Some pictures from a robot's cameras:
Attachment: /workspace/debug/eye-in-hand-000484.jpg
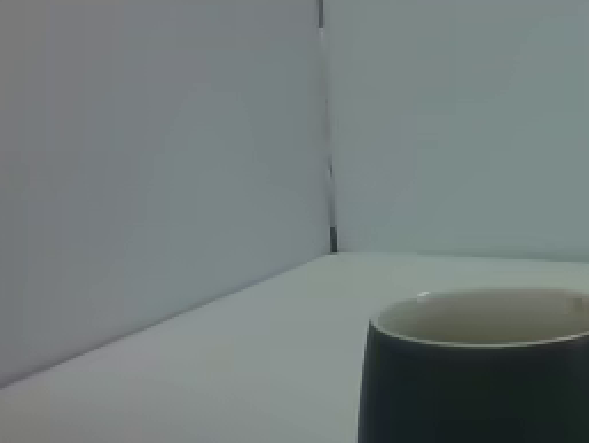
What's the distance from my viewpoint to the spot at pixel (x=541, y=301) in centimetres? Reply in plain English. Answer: In camera coordinates, the spot at pixel (x=541, y=301) has a depth of 46.2 cm.
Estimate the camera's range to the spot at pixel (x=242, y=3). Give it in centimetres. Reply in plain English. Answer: The z-distance from the camera to the spot at pixel (x=242, y=3) is 86.7 cm.
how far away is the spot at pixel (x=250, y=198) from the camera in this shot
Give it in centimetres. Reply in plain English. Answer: In this image, the depth of the spot at pixel (x=250, y=198) is roughly 88.4 cm.
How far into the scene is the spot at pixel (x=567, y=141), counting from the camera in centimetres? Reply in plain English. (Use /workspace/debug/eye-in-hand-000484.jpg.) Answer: Looking through the camera, the spot at pixel (x=567, y=141) is about 89.1 cm away.
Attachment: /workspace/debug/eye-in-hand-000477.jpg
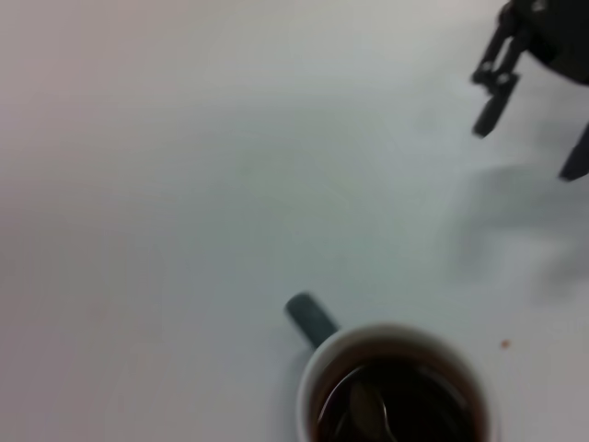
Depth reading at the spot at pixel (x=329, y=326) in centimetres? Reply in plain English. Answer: From where the picture was taken, the spot at pixel (x=329, y=326) is about 33.2 cm away.
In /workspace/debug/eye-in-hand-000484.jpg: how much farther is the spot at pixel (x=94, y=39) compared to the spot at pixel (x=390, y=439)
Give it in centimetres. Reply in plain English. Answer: How much farther the spot at pixel (x=94, y=39) is than the spot at pixel (x=390, y=439) from the camera: 33.0 cm.
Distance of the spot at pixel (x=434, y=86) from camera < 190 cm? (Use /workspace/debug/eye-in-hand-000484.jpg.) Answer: yes
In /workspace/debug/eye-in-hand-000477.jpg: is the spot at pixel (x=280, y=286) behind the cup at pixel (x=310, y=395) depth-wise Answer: yes
